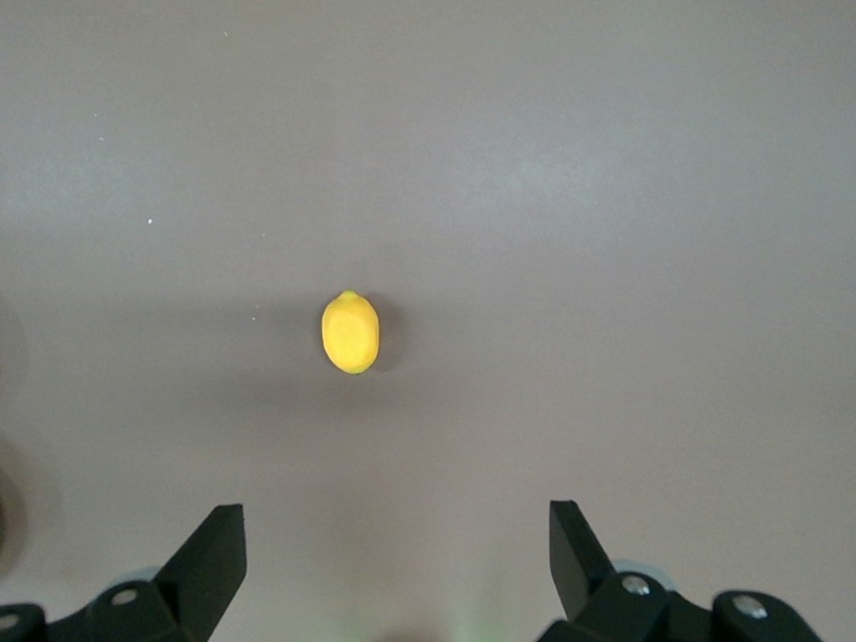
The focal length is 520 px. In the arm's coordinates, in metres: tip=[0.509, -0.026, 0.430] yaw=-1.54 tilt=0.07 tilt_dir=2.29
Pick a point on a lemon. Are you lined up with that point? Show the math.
Lemon: at (349, 321)
Where the gripper would land: (438, 314)
Gap right in the image ≈ -0.092 m
Gap up in the image ≈ 0.001 m
Image right, in the arm's axes = (cos(yaw), sin(yaw)) = (cos(-1.54), sin(-1.54)) = (0.031, -1.000)
Image up, in the arm's axes = (-sin(yaw), cos(yaw)) = (1.000, 0.031)
Move = gap right * image right + gap up * image up = -0.092 * (0.031, -1.000) + 0.001 * (1.000, 0.031) = (-0.002, 0.092) m
New position = tip + move = (0.509, -0.026) + (-0.002, 0.092) = (0.507, 0.066) m
Length of the move = sqrt((-0.002)^2 + 0.092^2) = 0.092 m
Lined up (within 0.02 m)? 0.092 >= 0.02, so no
